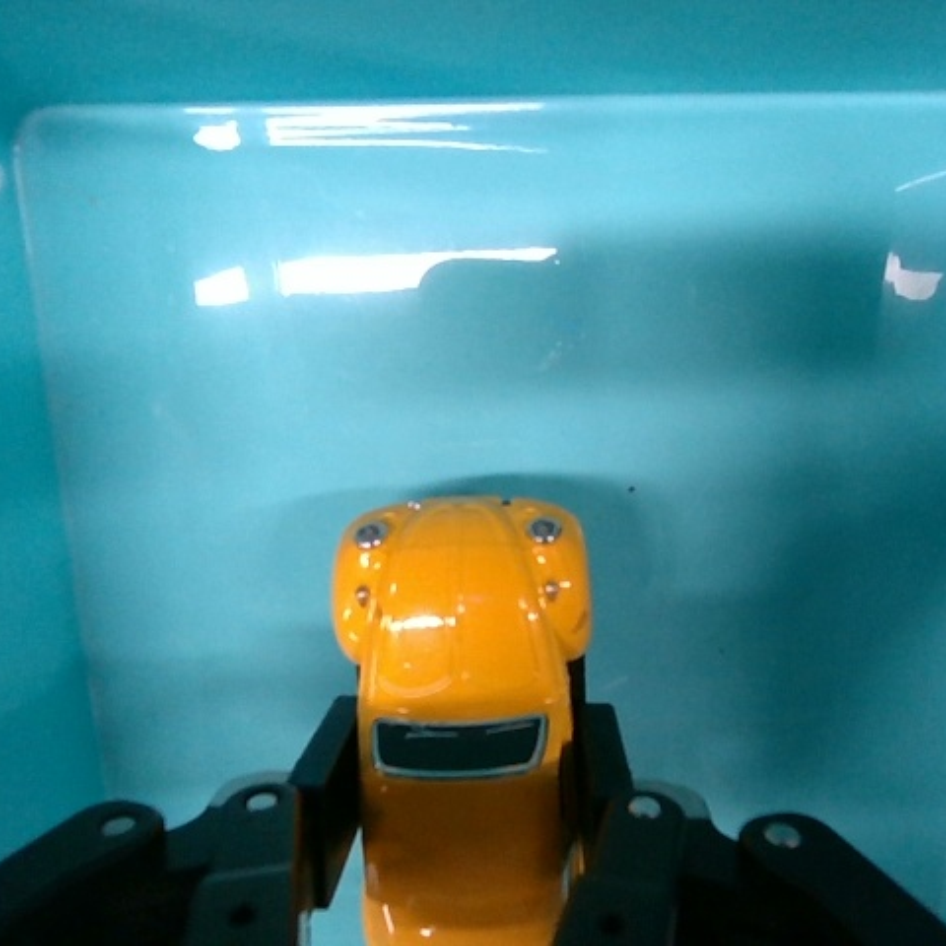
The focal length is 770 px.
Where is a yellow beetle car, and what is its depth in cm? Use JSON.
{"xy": [464, 621], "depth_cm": 12.8}
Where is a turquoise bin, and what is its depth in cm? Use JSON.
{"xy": [765, 286], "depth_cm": 16.4}
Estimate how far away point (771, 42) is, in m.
0.132
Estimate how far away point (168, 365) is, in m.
0.175
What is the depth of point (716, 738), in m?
0.191
